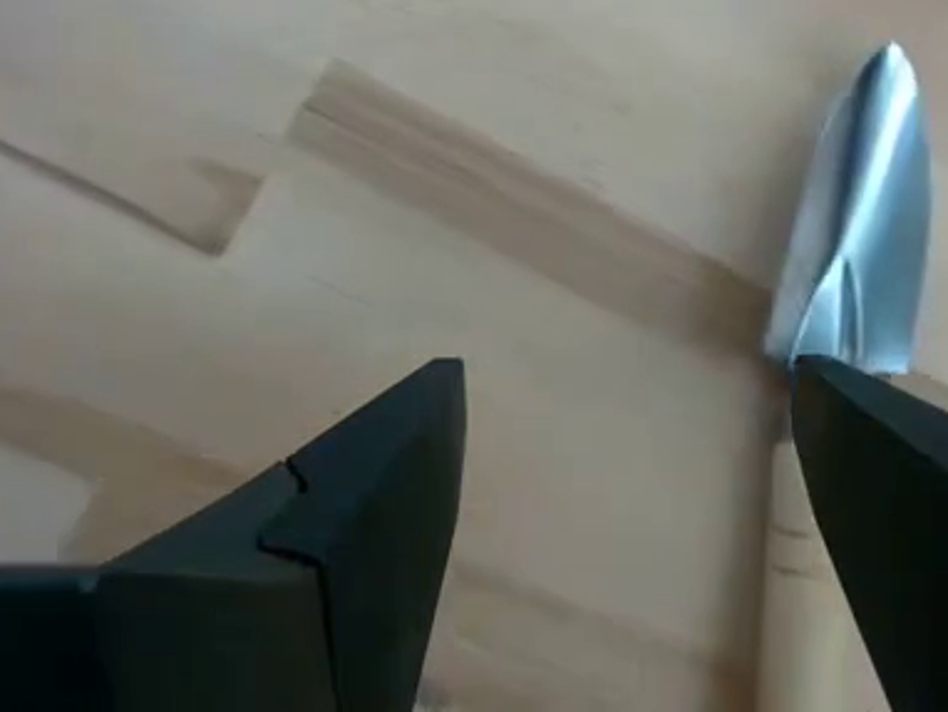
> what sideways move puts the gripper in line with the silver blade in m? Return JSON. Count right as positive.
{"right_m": 0.050}
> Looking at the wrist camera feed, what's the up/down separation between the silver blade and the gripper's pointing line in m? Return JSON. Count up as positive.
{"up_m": 0.008}
